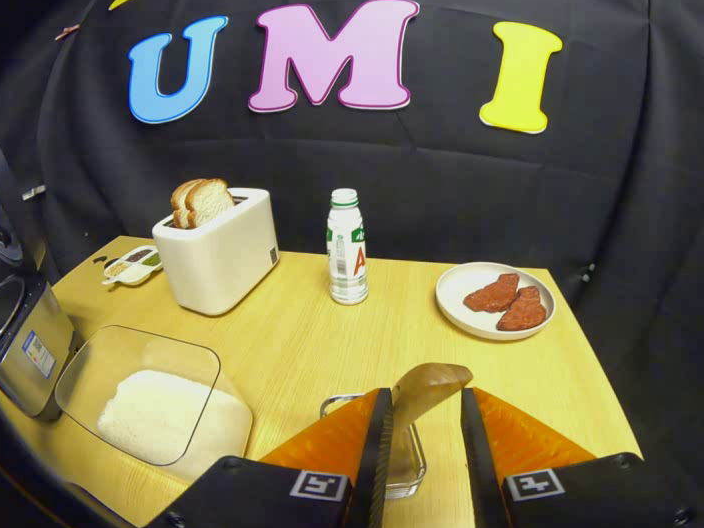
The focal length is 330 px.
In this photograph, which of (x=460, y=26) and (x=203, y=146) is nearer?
(x=460, y=26)

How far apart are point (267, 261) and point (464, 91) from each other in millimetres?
557

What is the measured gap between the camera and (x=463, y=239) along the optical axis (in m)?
0.72

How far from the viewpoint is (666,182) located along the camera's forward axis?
431mm

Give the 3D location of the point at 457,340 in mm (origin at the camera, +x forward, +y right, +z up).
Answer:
(425, 146, -126)

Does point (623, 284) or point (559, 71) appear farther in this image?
point (623, 284)

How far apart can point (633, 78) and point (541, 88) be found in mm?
289

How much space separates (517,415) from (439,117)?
0.64 meters

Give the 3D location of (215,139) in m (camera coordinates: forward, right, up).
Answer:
(0.665, -0.347, 0.325)

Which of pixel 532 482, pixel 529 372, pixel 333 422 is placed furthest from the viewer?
pixel 529 372

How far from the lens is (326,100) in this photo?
23.37 inches

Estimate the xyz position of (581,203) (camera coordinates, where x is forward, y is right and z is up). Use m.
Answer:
(0.619, 0.555, 0.169)

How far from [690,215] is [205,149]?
114.8cm

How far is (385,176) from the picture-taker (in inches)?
26.29

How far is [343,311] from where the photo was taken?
511mm

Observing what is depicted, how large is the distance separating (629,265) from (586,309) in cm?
21.6

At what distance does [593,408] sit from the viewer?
264mm

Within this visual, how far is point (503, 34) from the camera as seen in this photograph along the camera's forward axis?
1.459ft

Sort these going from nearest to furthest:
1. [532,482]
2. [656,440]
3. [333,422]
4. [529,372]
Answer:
[532,482] < [333,422] < [529,372] < [656,440]

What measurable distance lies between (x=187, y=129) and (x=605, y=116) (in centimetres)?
101.6

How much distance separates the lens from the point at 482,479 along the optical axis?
0.07 meters

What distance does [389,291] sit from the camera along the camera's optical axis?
557 mm

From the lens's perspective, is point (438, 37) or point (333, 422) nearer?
point (333, 422)
